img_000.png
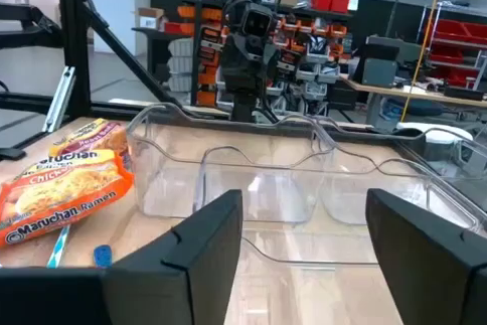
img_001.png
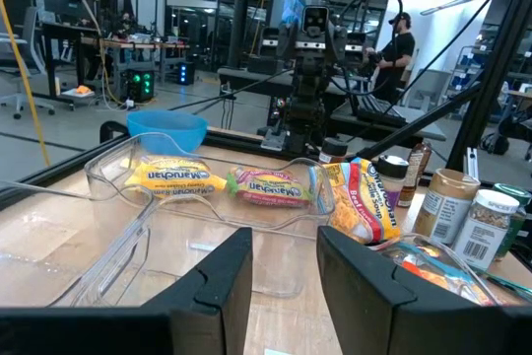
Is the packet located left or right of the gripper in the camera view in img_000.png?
left

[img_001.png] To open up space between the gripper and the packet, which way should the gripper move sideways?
left

